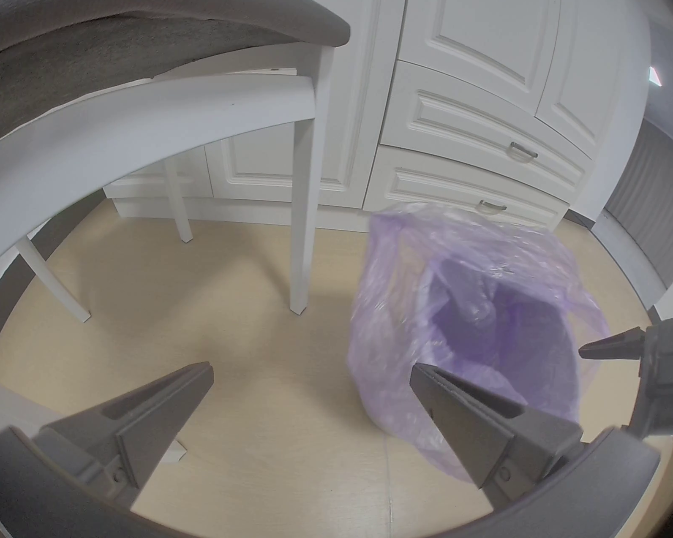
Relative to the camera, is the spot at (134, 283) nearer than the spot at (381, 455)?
no
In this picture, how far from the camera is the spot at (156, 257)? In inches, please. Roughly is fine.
18 in
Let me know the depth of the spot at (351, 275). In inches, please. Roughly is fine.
21 in
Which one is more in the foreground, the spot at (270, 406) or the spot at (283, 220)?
the spot at (270, 406)
